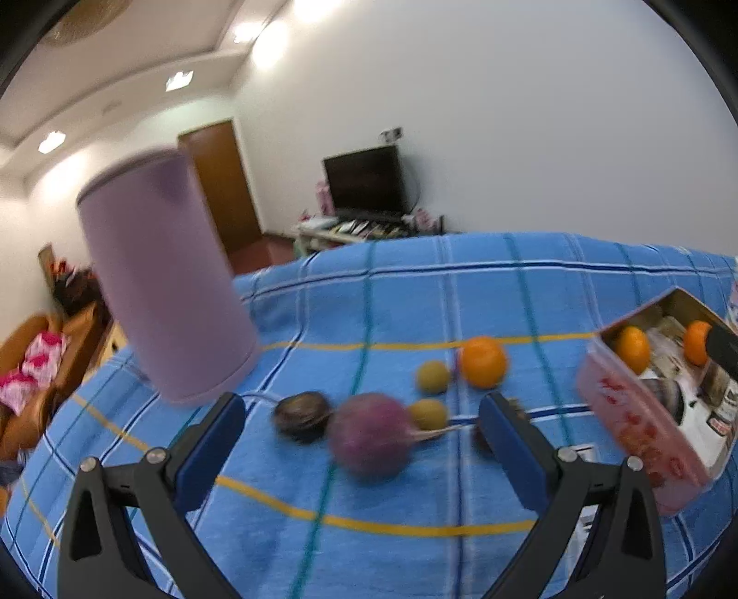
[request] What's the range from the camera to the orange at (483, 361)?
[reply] 187 millimeters
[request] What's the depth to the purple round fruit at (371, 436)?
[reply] 134 millimeters
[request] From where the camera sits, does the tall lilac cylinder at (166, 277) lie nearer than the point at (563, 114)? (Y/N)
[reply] Y
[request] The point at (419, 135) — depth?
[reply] 1386 millimeters
